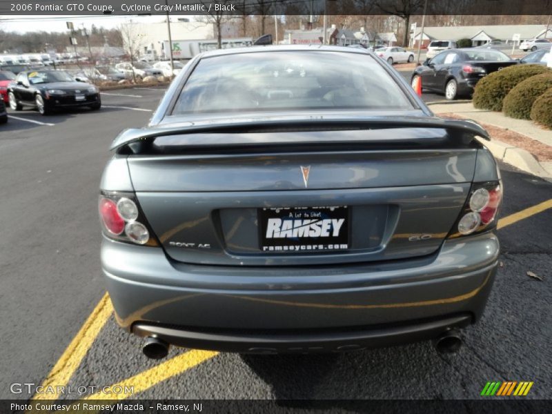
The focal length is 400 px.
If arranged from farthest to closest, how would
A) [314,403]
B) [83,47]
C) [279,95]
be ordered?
[83,47] → [279,95] → [314,403]

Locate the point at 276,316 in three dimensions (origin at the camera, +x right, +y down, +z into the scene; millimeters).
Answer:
(1, 467, 1691)

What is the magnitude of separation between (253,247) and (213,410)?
937 mm

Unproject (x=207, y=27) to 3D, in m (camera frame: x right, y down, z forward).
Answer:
(-11.12, -29.11, 64.12)

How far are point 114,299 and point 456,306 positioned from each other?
155 cm

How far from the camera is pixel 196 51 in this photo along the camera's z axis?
52500 mm

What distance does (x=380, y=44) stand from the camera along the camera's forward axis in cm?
7488

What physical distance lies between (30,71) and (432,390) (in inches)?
677

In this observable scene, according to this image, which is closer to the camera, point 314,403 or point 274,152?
point 274,152

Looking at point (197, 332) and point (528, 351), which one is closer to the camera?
point (197, 332)

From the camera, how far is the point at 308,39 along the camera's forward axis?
4200 cm

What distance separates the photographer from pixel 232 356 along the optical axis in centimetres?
237

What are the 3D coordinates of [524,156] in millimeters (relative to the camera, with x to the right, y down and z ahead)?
(3737, -764, 5965)

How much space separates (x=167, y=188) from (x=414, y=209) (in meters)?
1.05

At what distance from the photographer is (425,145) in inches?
67.1

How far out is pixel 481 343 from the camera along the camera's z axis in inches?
95.3

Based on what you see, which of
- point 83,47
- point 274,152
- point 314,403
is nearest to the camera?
point 274,152

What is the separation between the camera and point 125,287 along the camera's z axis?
5.73ft

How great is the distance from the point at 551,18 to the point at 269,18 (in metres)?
56.5

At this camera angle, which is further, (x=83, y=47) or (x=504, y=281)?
(x=83, y=47)

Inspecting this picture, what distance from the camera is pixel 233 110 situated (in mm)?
2379

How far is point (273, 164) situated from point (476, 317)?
3.98ft

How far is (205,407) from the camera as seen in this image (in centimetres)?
203
